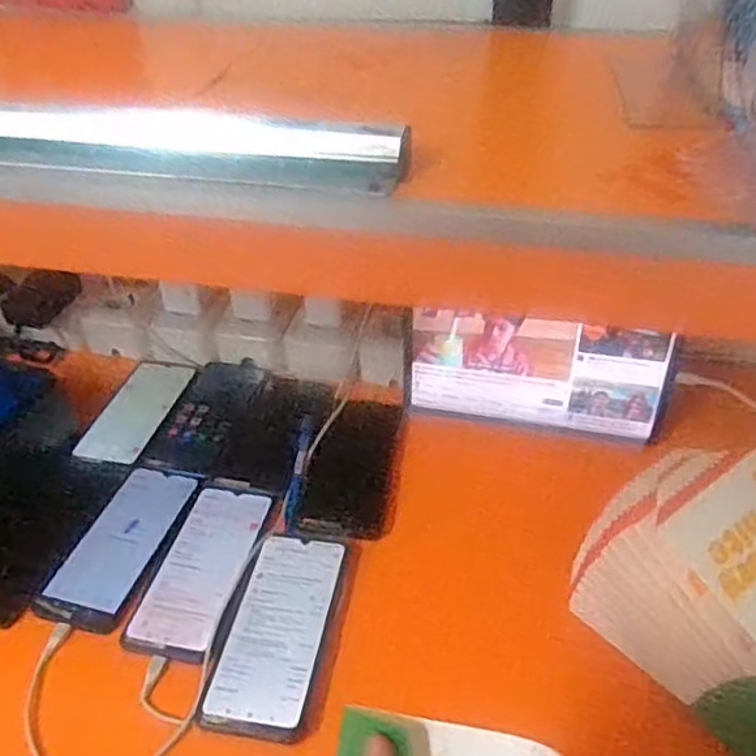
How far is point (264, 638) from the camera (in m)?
0.561
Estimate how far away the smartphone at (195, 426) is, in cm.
76.2
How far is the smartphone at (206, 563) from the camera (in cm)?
61.6
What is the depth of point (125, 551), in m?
0.641
